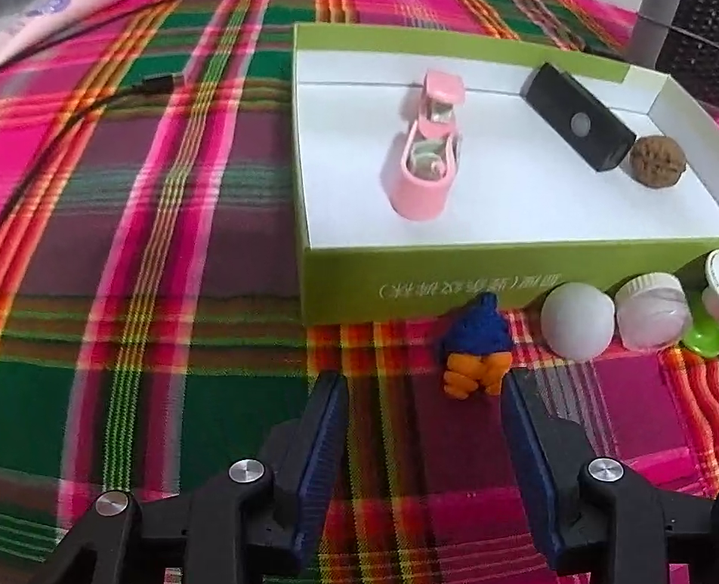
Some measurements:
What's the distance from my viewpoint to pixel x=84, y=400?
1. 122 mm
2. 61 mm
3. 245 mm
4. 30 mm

1

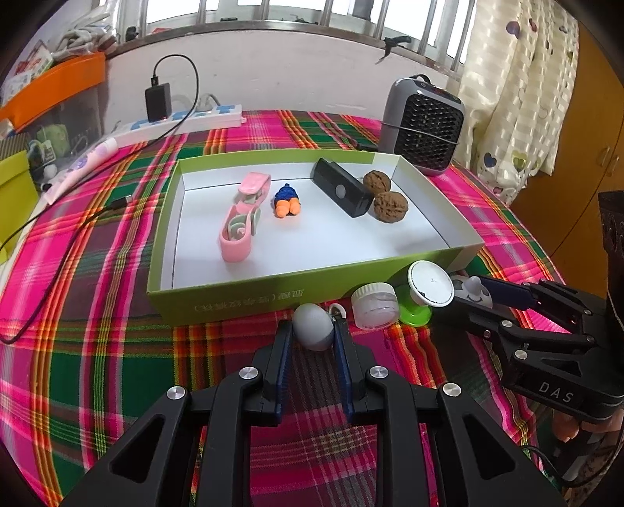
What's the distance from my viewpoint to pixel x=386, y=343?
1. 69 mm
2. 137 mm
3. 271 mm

2

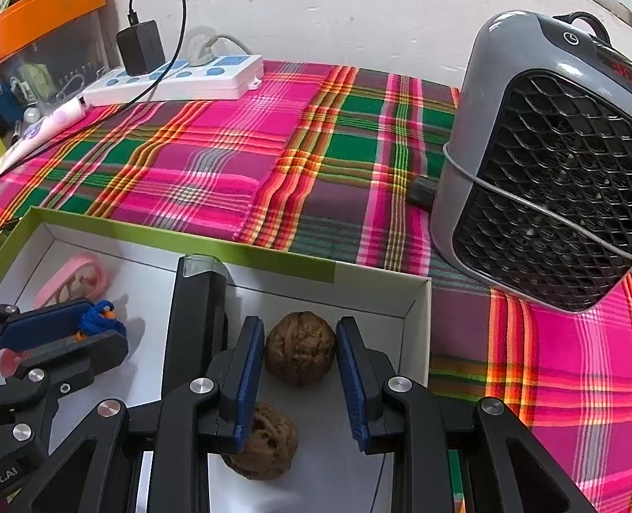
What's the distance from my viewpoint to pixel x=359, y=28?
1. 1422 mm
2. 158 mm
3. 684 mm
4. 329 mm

4

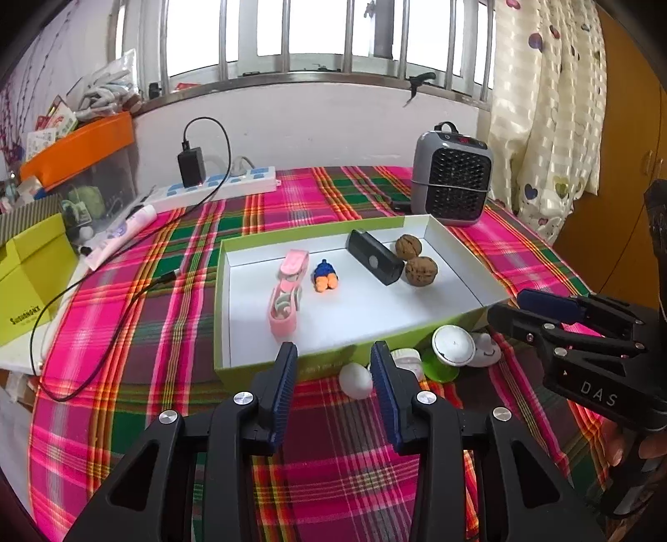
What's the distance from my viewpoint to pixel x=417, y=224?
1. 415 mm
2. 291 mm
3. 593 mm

2

